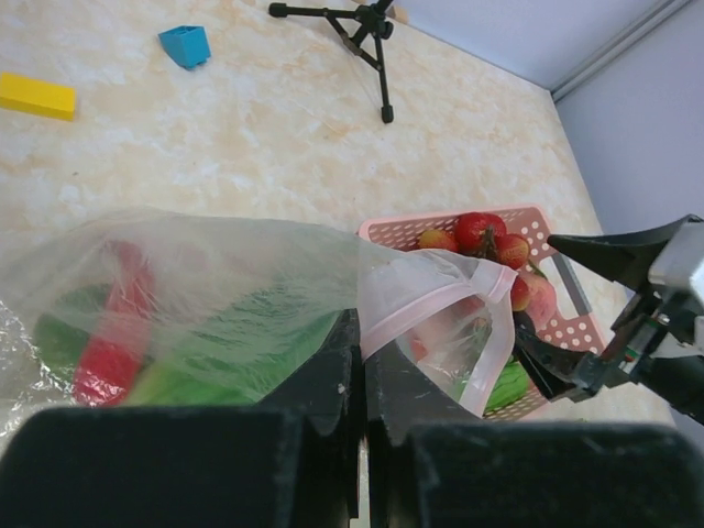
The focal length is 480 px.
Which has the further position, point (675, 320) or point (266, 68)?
point (266, 68)

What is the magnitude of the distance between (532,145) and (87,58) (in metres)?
0.668

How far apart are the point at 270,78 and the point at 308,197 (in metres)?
0.152

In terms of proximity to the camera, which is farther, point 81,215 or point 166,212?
point 166,212

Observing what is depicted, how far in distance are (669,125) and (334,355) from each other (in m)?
0.918

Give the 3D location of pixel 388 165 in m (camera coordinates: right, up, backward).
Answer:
(0.045, 0.121, -0.583)

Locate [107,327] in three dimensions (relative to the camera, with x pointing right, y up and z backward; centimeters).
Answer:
(-16.5, -4.3, -32.1)

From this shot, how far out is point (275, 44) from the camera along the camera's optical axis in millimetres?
561

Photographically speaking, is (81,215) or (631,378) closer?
(631,378)

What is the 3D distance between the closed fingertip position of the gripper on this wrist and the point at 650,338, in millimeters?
214

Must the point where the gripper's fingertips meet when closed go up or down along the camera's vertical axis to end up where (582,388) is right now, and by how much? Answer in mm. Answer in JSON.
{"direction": "down", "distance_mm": 57}

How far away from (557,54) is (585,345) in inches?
23.92

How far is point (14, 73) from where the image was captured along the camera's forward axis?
38.3 centimetres

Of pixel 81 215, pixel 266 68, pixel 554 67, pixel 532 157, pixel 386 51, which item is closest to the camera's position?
pixel 81 215

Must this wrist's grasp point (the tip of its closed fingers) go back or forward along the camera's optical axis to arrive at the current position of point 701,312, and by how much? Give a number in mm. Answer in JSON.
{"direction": "forward", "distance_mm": 85}

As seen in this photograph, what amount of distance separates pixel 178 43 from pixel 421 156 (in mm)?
318

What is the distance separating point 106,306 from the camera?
1.089ft

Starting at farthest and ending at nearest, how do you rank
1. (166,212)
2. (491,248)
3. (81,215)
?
(491,248), (166,212), (81,215)

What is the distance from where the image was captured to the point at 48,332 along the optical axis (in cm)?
31.6

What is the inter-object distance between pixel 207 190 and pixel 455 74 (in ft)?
1.656

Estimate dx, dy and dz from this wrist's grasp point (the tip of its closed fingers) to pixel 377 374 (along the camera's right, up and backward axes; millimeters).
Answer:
(2, -3, 53)

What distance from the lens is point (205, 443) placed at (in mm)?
33

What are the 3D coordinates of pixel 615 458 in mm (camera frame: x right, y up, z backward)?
(18, -13, -32)

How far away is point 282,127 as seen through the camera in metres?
0.515

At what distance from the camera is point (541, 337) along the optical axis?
592mm

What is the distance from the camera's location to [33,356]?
1.013 ft

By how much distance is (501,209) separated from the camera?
1.731 ft
